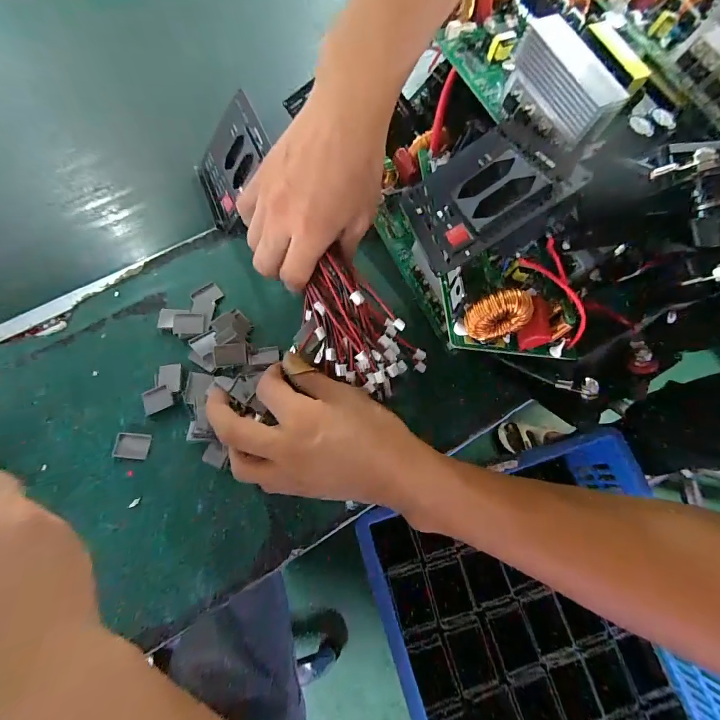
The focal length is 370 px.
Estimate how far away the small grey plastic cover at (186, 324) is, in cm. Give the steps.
Opposite edges: (172, 324), (204, 324)
True size ≈ 2.7 cm
Size in the image = 204 − 172 = 32 px
Distance = focal length × true size ÷ size in the image = 370 × 2.7 ÷ 32 = 31.2 cm
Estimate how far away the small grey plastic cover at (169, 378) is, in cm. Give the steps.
Opposite edges: (172, 364), (172, 392)
True size ≈ 2.3 cm
Size in the image = 392 − 364 = 28 px
Distance = focal length × true size ÷ size in the image = 370 × 2.3 ÷ 28 = 30.4 cm
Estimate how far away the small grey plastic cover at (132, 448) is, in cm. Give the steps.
Opposite edges: (113, 446), (151, 446)
True size ≈ 2.9 cm
Size in the image = 151 − 113 = 38 px
Distance = focal length × true size ÷ size in the image = 370 × 2.9 ÷ 38 = 28.2 cm
